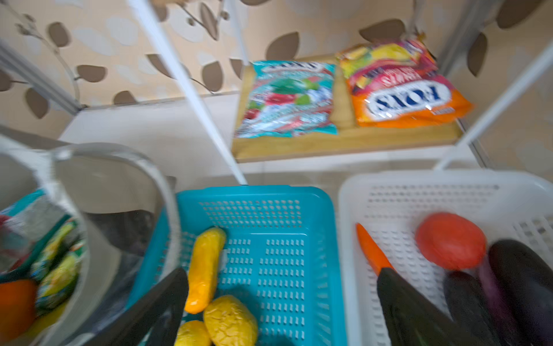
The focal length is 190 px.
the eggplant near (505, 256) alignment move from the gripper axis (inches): right: 10.9 and down: 4.4
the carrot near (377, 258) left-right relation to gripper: right
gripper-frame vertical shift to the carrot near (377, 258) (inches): down: 6.2
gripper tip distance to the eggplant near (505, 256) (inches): 12.5
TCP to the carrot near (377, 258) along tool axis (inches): 5.5
